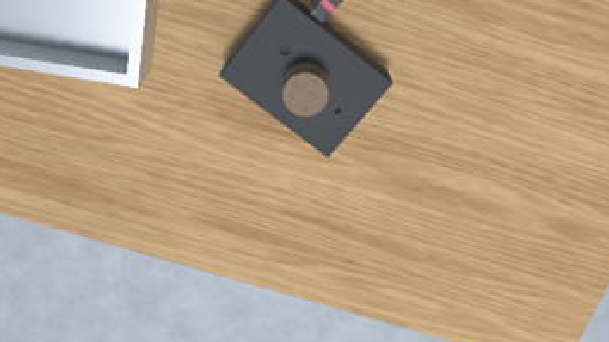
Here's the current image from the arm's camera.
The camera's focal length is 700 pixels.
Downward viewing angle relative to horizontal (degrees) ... 68
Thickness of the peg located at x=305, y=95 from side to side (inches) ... 1
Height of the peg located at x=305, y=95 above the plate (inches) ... 1
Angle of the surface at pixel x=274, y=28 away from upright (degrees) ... 90
